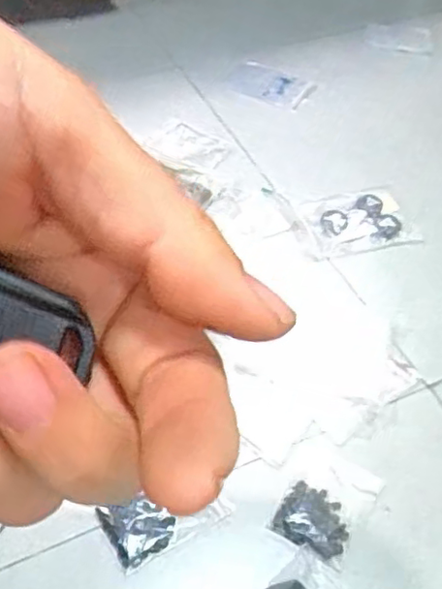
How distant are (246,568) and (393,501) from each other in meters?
0.144

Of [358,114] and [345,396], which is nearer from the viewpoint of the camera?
[345,396]

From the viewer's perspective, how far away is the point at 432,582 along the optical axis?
19.65 inches

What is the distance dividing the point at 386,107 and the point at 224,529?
695 millimetres

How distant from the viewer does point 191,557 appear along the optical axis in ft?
1.624

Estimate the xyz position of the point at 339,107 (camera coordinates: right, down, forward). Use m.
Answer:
(0.177, -0.278, 0.969)

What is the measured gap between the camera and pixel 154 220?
0.103 metres

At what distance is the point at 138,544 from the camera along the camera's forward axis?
49.6 centimetres

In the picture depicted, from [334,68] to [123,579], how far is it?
812 millimetres

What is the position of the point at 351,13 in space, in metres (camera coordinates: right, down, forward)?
(0.225, -0.485, 1.138)

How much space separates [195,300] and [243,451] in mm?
470

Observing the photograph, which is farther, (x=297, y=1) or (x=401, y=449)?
(x=297, y=1)

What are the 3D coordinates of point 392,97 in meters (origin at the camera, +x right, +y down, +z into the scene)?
(0.254, -0.291, 0.969)

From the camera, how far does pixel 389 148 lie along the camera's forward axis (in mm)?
908

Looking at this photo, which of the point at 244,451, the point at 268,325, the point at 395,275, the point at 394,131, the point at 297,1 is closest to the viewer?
the point at 268,325

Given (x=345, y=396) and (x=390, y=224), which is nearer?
(x=345, y=396)

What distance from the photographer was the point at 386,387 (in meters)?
0.610

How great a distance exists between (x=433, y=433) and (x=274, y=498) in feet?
0.556

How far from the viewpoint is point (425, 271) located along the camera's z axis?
71.7 centimetres

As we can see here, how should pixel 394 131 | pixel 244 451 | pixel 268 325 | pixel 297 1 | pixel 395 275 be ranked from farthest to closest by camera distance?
pixel 297 1 → pixel 394 131 → pixel 395 275 → pixel 244 451 → pixel 268 325

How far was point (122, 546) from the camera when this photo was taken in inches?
19.48

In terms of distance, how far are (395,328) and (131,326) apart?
0.571 meters

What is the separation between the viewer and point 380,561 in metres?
0.504
